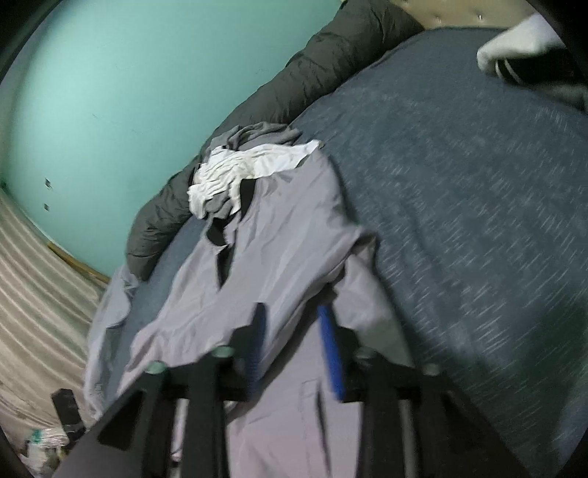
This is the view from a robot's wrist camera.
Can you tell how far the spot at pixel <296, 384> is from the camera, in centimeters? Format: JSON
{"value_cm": 17.3}
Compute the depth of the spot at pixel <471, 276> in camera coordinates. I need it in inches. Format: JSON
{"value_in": 4.9}
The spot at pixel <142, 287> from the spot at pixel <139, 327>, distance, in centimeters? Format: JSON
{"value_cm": 40.5}
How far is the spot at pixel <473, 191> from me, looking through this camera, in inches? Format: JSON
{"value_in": 5.9}
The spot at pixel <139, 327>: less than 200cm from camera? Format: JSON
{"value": true}
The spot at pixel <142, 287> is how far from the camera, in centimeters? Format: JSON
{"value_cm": 103.0}
